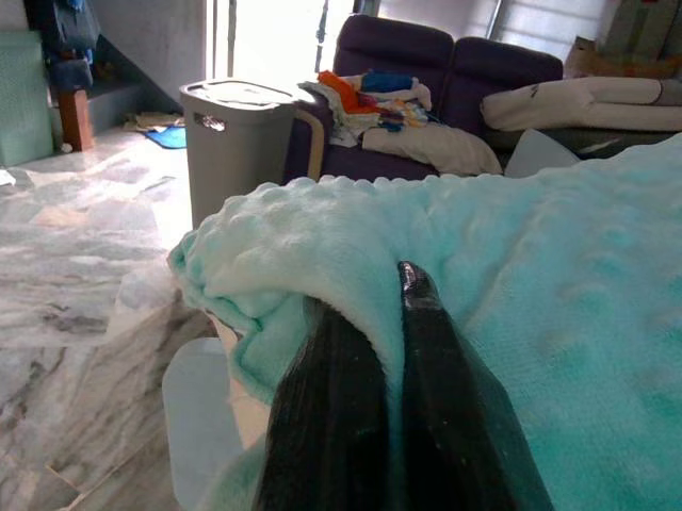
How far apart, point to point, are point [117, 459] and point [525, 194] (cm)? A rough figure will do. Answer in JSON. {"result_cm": 107}
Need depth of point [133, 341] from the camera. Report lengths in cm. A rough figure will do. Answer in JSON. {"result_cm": 122}
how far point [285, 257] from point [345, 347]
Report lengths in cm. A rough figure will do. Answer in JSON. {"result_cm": 3}
